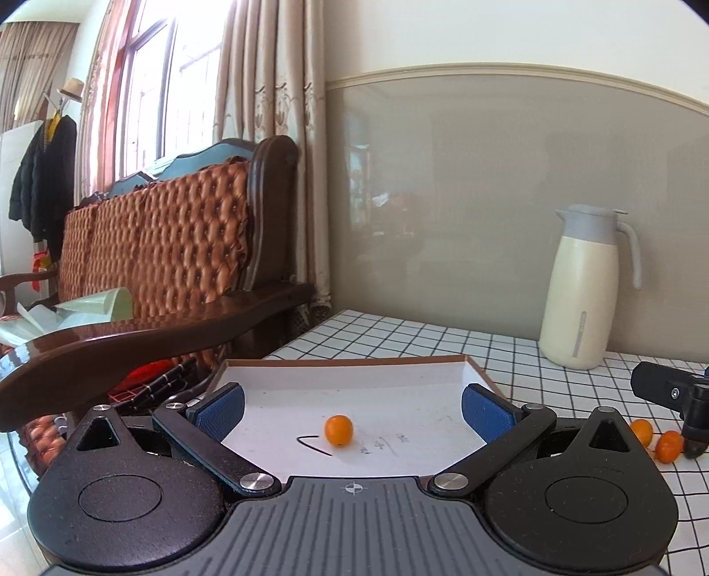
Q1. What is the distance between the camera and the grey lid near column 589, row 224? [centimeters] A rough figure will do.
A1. Depth: 41 centimeters.

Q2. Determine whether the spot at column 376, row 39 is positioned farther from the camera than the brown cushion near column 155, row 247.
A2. No

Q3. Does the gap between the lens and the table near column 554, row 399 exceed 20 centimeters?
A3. Yes

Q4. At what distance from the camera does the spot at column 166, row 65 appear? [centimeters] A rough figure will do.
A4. That's 103 centimeters.

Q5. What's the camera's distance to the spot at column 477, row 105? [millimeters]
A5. 549 millimeters.

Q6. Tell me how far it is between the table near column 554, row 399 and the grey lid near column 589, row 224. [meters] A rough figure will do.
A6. Roughly 0.27 meters.

